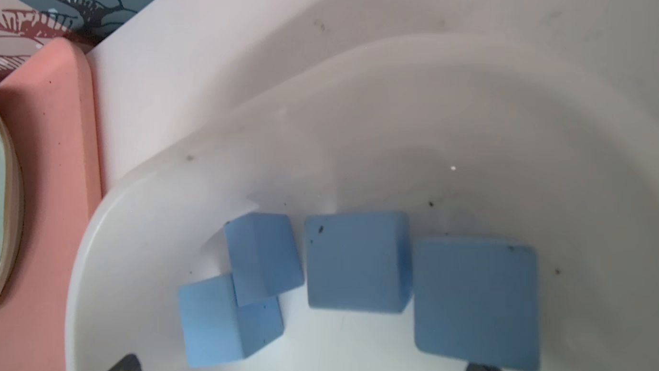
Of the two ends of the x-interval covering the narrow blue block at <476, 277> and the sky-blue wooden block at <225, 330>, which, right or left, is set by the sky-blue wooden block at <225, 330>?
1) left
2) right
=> 1
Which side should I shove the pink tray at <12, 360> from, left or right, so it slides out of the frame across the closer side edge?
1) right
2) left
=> 1
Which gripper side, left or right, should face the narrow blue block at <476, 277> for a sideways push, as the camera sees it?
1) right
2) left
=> 1
